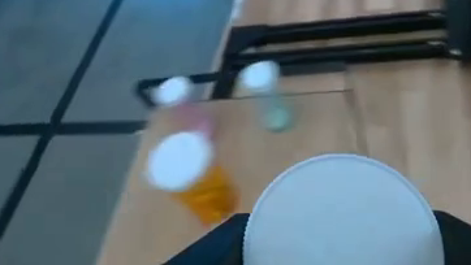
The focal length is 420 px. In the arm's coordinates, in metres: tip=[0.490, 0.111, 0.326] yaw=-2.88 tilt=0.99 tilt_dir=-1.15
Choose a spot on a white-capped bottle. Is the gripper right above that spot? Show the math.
White-capped bottle: at (345, 252)
Spot straight below the gripper: (337, 233)
Error right in the picture ≈ 0.003 m
Error up in the picture ≈ -0.011 m
Picture right, in the arm's axes = (cos(yaw), sin(yaw)) = (cos(-2.88), sin(-2.88)) = (-0.966, -0.259)
Picture up, in the arm's axes = (-sin(yaw), cos(yaw)) = (0.259, -0.966)
Move = error right × picture right + error up × picture up = 0.003 × (-0.966, -0.259) + (-0.011) × (0.259, -0.966) = (-0.006, 0.010) m
New position = tip + move = (0.490, 0.111) + (-0.006, 0.010) = (0.484, 0.121) m
Distance to move = √((-0.006)² + 0.010²) = 0.012 m
Lined up (within 0.02 m)? 0.012 < 0.02, so yes
